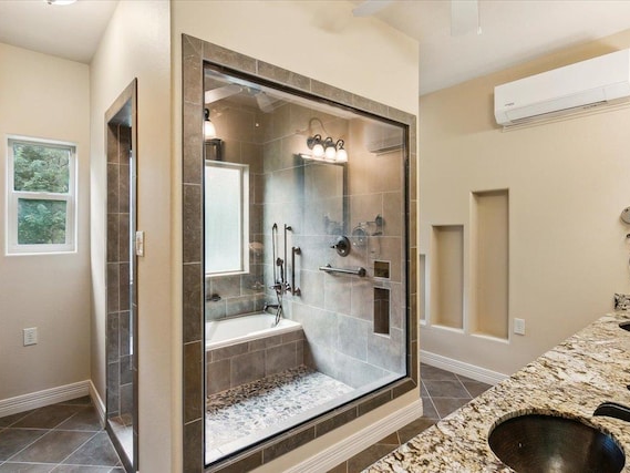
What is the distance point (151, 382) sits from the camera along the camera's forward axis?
66.6 inches

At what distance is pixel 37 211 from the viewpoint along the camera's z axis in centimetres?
281

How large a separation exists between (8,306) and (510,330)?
4.03 metres

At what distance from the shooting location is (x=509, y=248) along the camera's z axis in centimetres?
308

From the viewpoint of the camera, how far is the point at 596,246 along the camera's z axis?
2616 millimetres

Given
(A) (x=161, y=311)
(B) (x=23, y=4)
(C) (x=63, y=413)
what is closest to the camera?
(A) (x=161, y=311)

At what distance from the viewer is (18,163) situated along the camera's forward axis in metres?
2.74

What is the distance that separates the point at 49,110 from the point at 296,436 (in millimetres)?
2998

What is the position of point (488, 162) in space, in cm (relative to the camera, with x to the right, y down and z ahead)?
(157, -67, 317)

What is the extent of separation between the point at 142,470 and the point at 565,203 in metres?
3.34

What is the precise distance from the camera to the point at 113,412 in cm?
243

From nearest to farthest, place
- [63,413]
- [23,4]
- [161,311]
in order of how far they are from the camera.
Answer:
1. [161,311]
2. [23,4]
3. [63,413]

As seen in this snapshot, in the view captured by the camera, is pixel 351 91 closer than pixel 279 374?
Yes

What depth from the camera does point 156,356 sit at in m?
1.63

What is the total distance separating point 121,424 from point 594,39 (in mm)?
4298

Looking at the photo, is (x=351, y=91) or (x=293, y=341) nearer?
(x=351, y=91)

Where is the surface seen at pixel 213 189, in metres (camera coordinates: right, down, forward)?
(-0.67, -0.31, 2.32)

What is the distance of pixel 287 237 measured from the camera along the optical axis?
3231 mm

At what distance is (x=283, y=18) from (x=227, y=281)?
1.97m

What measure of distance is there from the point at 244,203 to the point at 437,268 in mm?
2082

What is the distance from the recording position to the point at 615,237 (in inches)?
99.6

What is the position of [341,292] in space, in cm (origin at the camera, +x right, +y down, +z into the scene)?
(23, 49, 307)

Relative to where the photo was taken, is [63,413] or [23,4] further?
[63,413]
